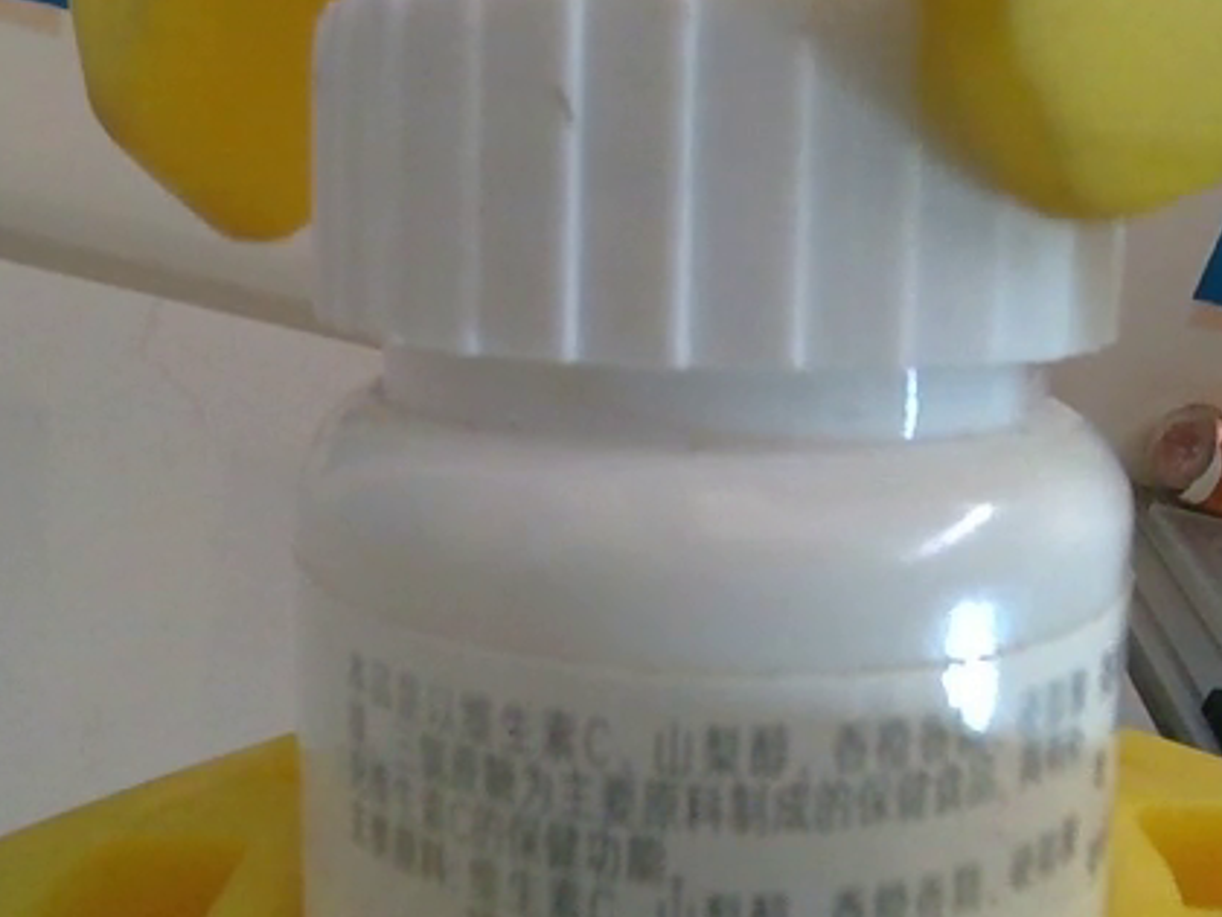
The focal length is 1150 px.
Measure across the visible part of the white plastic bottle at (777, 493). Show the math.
Actual span: about 4.5 cm
Edges: (306, 493), (1127, 493)
Span in pixels = 1127 - 306 = 821 px
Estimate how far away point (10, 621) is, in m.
0.380
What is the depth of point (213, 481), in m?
0.478
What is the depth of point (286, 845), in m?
0.073
